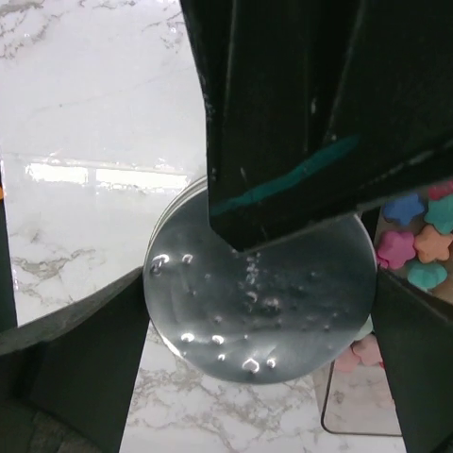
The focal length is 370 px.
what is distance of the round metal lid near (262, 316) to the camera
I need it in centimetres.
13.5 cm
